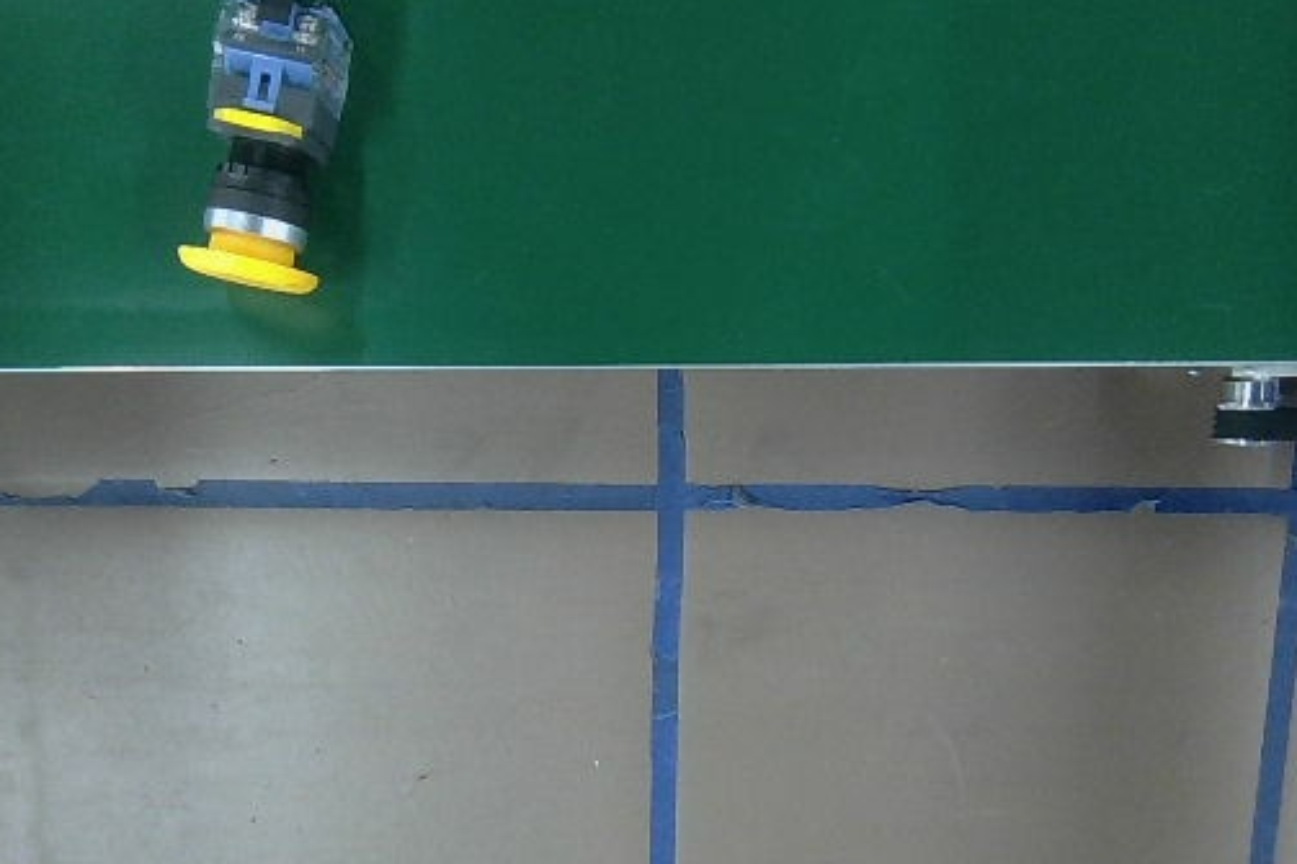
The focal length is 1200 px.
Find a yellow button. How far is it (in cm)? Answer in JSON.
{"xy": [264, 168], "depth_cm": 34.0}
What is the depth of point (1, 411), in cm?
43.8
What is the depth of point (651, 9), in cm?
35.2
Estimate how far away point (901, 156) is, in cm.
35.8
